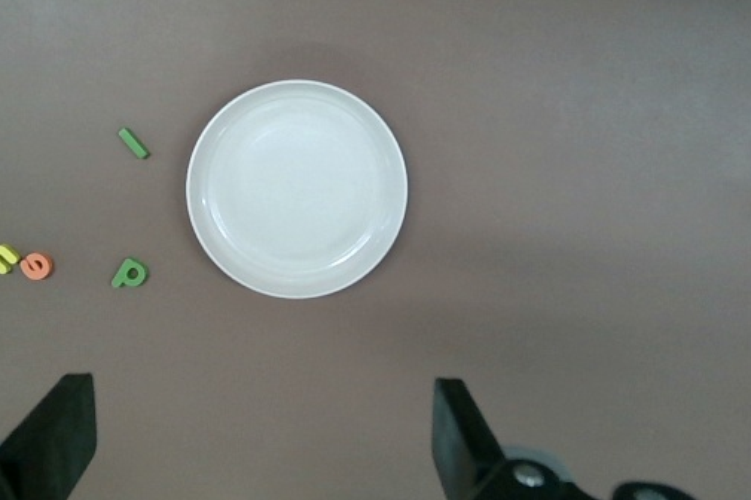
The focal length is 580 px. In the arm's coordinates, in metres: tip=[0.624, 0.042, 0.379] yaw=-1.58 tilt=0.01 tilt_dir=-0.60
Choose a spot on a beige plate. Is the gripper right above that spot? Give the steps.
Beige plate: at (296, 189)
Where the gripper would land: (288, 202)
Gap right in the picture ≈ 0.008 m
Gap up in the picture ≈ 0.012 m
Picture right, in the arm's axes = (cos(yaw), sin(yaw)) = (cos(-1.58), sin(-1.58)) = (-0.009, -1.000)
Picture up, in the arm's axes = (-sin(yaw), cos(yaw)) = (1.000, -0.009)
Move = gap right × picture right + gap up × picture up = 0.008 × (-0.009, -1.000) + 0.012 × (1.000, -0.009) = (0.012, -0.008) m
Target = tip + move = (0.624, 0.042) + (0.012, -0.008) = (0.636, 0.034) m
Length of the move = √(0.012² + (-0.008)²) = 0.014 m
Lined up (within 0.02 m)? 0.014 < 0.02, so yes
